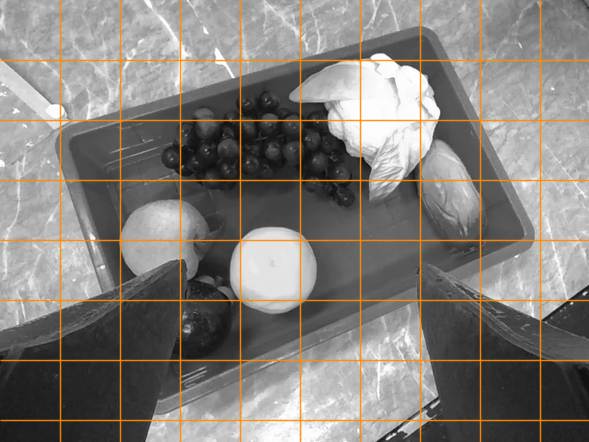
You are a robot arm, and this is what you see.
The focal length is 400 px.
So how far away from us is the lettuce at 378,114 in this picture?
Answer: 348 mm from the camera.
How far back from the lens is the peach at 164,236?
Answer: Estimated at 317 mm.
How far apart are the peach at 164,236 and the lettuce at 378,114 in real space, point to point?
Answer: About 209 mm, straight-line.
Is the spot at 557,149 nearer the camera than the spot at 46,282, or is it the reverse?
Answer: The spot at 46,282 is nearer.
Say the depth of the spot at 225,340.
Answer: Roughly 372 mm.
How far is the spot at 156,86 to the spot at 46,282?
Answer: My estimate is 219 mm.
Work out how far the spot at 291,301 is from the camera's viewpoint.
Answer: Roughly 330 mm.
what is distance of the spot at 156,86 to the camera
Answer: The camera is 424 mm from the spot at 156,86.
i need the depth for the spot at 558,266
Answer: Somewhere near 420 mm.
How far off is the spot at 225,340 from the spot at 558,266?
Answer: I'd say 364 mm.
